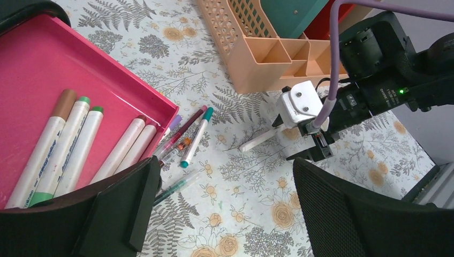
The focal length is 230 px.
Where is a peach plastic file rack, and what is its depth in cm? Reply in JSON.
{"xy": [248, 49], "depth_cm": 40.8}
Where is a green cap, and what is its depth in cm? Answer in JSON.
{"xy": [207, 116], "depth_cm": 40.4}
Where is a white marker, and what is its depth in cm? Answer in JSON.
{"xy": [70, 178], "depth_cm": 19.4}
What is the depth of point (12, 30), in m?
0.196
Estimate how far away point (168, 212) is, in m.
0.318
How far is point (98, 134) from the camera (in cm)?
22.5
